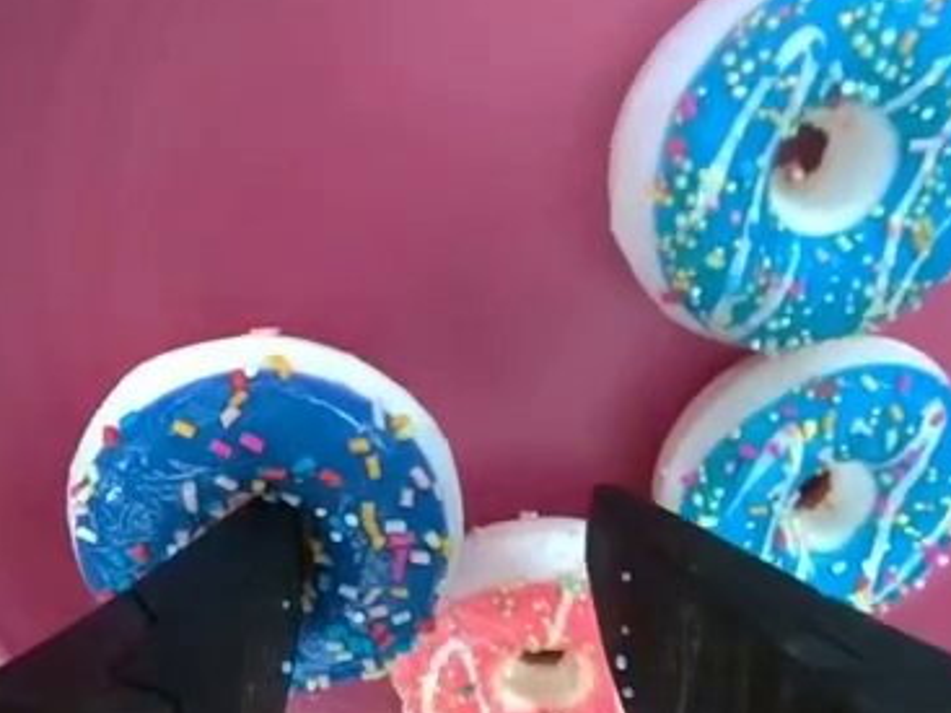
Q: Could you work out how far sideways the hand has to go to line up with the red-pink donut at (x=509, y=680), in m? Use signs: + is right.
A: 0.012
Q: how far should the hand go to the side and up or down to be in front of the dark-blue sprinkled donut at (x=273, y=418)
Use m. Use signs: + is right and down.
A: (-0.020, -0.022)
Q: Along the tool's pointing axis, how far past the tip is the red-pink donut at (x=509, y=680), in m?
A: 0.011
